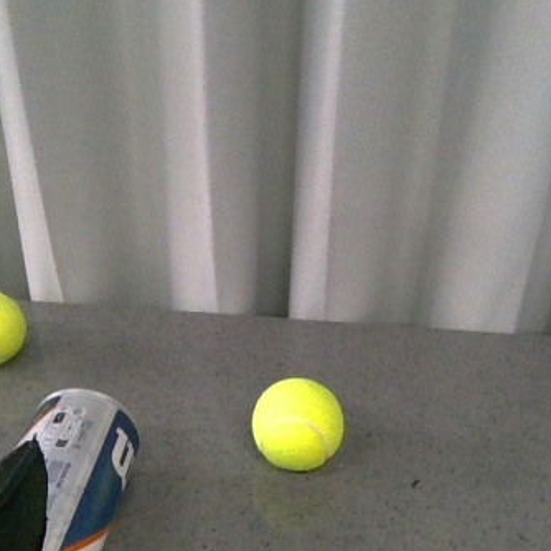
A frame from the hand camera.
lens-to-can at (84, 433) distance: 41.1 centimetres.
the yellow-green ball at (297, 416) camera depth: 45.6 centimetres.
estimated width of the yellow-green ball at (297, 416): 6.4 centimetres.
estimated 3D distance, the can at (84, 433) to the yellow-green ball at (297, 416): 14.3 centimetres.
